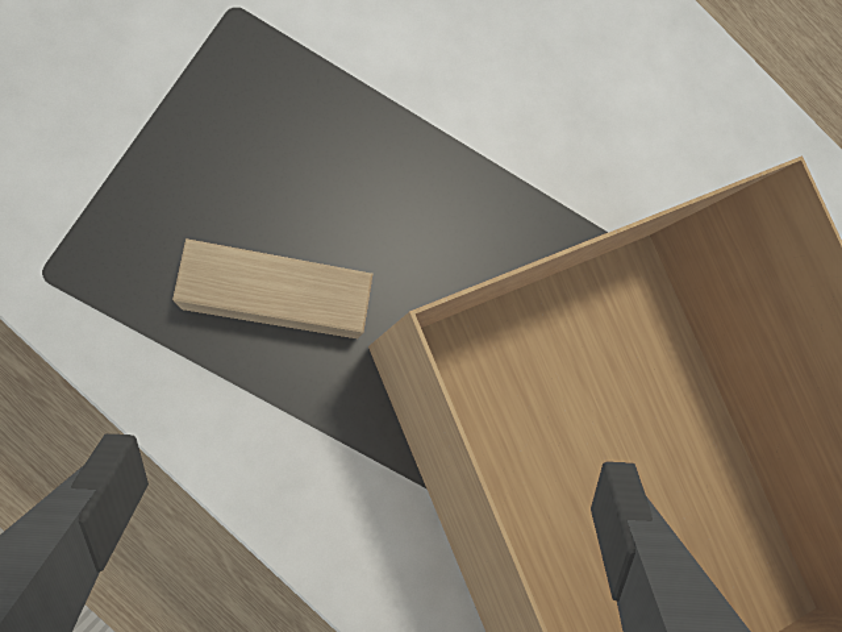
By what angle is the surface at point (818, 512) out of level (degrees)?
90 degrees.

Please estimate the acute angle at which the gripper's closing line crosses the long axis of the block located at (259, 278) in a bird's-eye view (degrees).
5 degrees.

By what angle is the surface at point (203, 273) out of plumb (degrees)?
90 degrees.

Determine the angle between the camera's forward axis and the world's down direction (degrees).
15 degrees.

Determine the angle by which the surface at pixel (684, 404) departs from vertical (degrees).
90 degrees.

